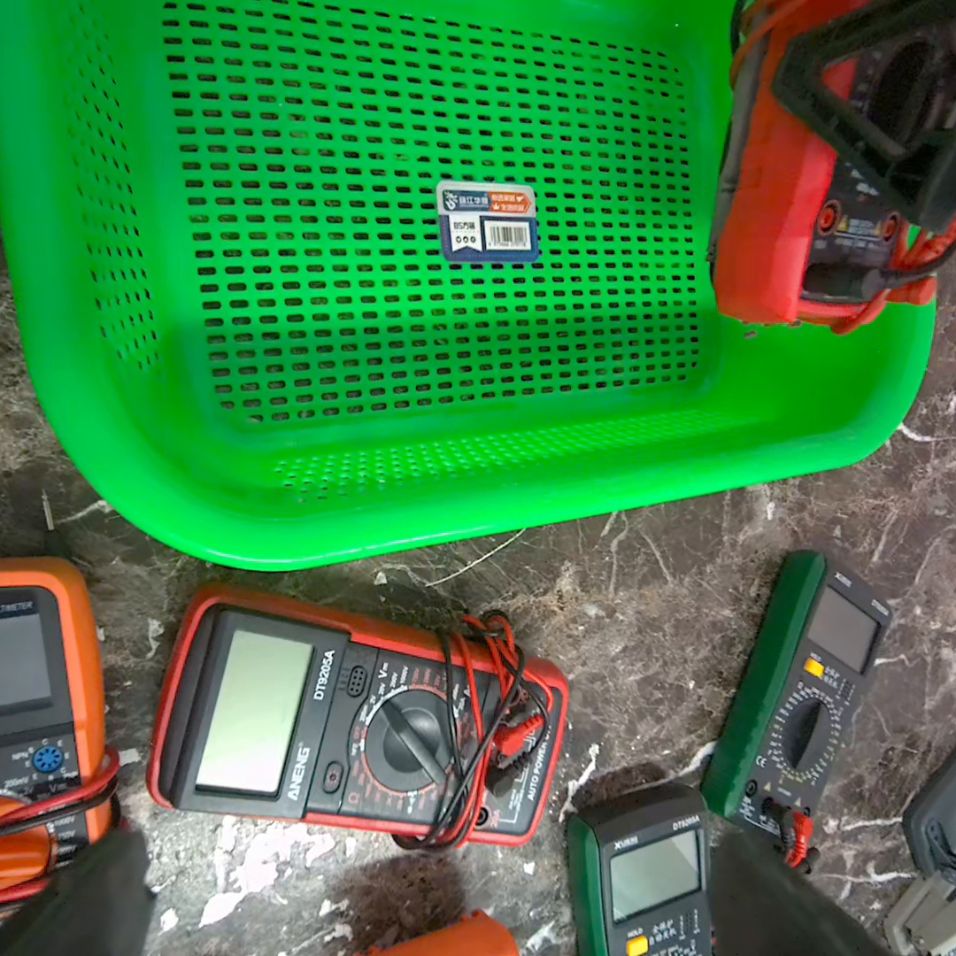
I need the red multimeter at <315, 724> lined up with the gripper without moving the gripper. Should I move it left or right, as it appears in the image?
right
Right or left — which way should the gripper go to back away from the green basket at <315, 396>?
right
Vertically in the frame, which direction is the green basket at <315, 396> from the red multimeter at <315, 724>: down or up?
up
To end up at the red multimeter at <315, 724>, should the black multimeter at <634, 838> be nudged left or right?
left
